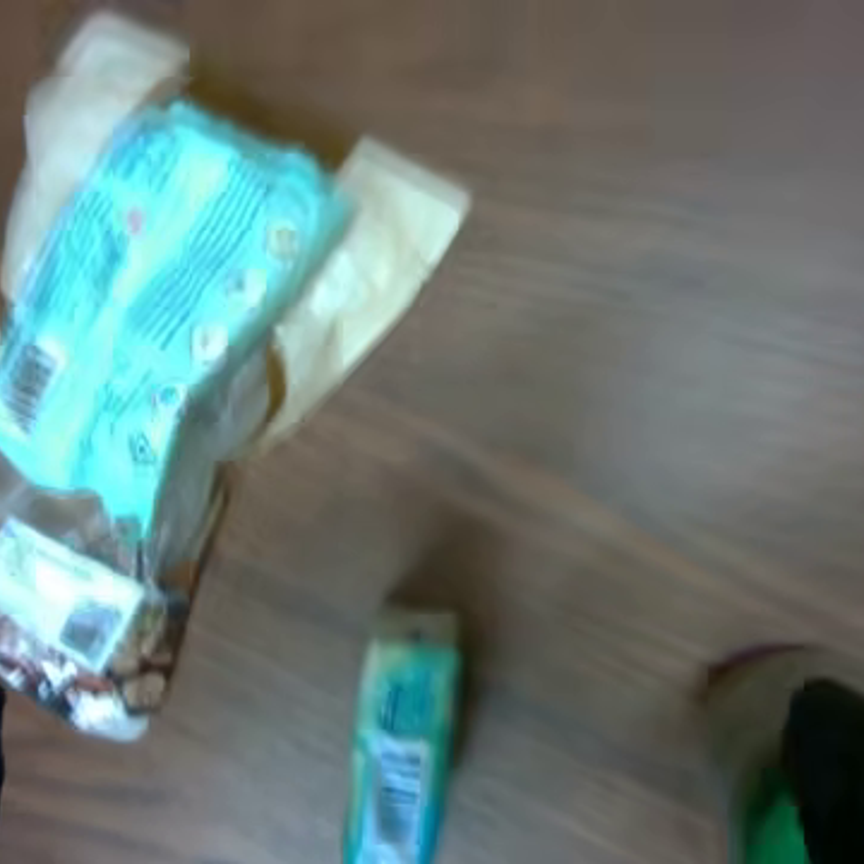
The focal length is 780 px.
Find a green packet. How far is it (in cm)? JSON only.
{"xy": [406, 699], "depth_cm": 21.4}
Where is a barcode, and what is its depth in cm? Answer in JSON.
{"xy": [32, 370], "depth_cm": 22.4}
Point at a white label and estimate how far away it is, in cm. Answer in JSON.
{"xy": [70, 601], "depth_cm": 25.1}
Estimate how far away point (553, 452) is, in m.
0.259
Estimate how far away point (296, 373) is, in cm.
25.5
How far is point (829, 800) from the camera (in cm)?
8.5
